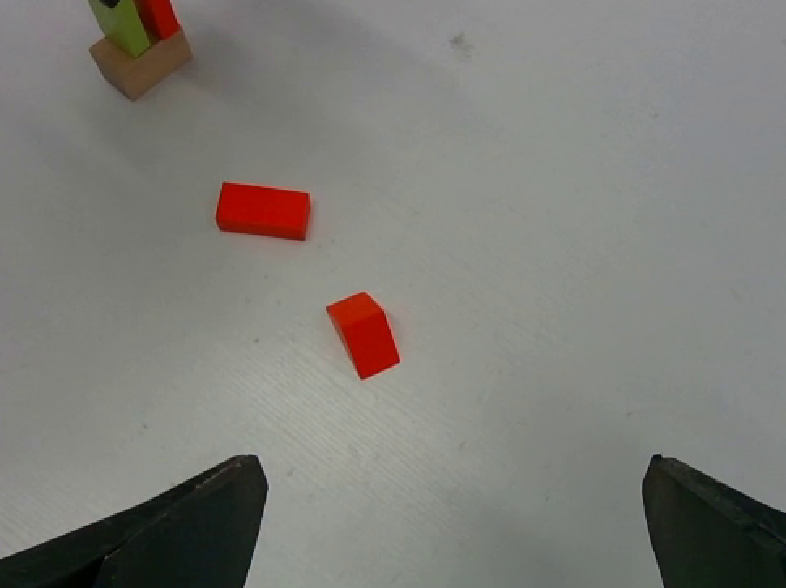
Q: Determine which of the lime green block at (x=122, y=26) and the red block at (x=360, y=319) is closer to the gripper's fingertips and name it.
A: The red block.
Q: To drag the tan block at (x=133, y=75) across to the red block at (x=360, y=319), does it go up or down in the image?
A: Down.
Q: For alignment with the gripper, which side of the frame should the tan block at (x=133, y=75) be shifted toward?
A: Right.
